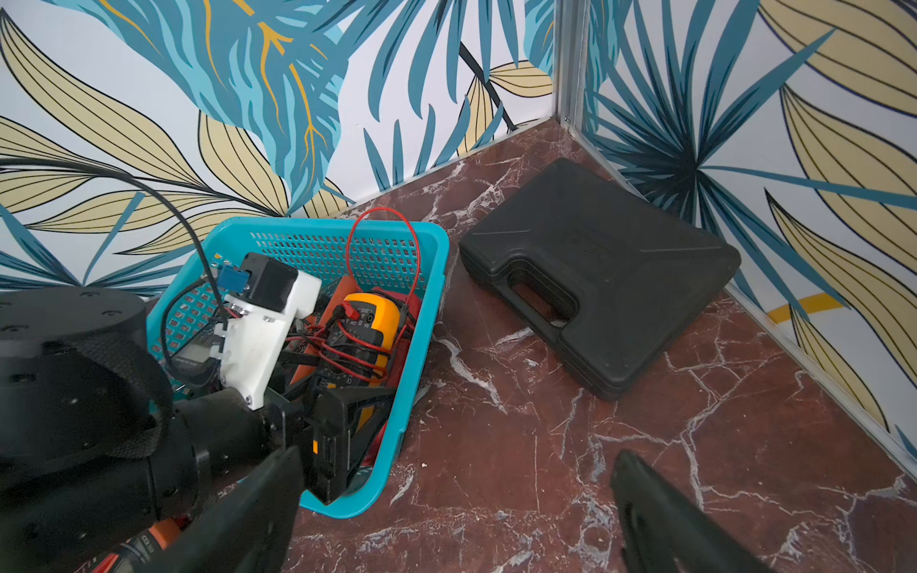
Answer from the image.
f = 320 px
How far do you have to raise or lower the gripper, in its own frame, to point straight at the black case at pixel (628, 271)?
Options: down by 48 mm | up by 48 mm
down by 48 mm
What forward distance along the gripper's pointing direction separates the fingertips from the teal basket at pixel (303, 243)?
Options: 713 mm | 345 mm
345 mm
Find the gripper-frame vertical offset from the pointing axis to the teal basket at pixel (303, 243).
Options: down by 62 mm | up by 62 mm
down by 62 mm
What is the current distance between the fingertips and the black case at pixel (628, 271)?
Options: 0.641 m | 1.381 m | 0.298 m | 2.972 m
0.298 m
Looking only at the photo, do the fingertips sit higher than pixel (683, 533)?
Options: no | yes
yes
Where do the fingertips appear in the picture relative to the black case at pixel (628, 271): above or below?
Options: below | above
below
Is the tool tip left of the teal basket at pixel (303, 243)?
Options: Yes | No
No
